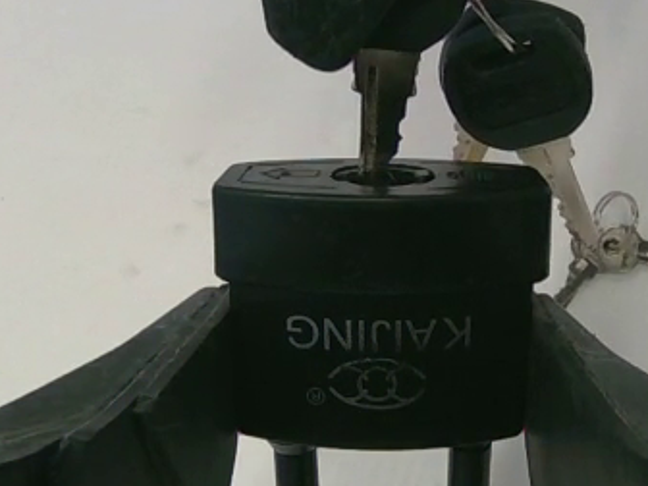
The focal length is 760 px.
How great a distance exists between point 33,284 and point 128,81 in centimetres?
12.7

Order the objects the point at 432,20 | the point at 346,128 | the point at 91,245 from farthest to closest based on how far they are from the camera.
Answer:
the point at 91,245 → the point at 346,128 → the point at 432,20

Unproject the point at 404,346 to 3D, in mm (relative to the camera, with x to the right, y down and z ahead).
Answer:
(13, 17, 124)

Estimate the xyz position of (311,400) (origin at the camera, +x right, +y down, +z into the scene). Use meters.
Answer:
(-0.002, 0.027, 0.130)

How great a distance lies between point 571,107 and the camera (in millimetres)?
135

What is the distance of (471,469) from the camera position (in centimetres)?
13.7

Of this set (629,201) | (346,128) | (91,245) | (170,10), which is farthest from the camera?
(170,10)

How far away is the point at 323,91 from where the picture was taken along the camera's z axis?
383 mm

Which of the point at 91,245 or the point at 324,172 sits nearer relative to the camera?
the point at 324,172

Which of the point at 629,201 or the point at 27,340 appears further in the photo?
the point at 27,340

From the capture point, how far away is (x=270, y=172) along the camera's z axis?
0.447ft

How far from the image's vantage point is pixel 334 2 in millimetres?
109

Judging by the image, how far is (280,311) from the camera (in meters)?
0.13

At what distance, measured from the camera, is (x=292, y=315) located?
0.13 m

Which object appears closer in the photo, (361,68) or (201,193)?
(361,68)

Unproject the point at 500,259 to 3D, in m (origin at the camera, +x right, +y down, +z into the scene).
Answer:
(0.029, 0.003, 0.122)

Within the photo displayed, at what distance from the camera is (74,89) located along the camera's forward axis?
0.46 m

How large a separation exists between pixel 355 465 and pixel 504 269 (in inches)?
7.24

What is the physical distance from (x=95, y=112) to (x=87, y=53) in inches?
2.08

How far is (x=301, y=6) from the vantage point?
10.9cm

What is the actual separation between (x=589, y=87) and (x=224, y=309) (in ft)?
0.25

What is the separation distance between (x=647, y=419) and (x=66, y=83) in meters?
0.44

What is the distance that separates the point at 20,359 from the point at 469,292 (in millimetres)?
305
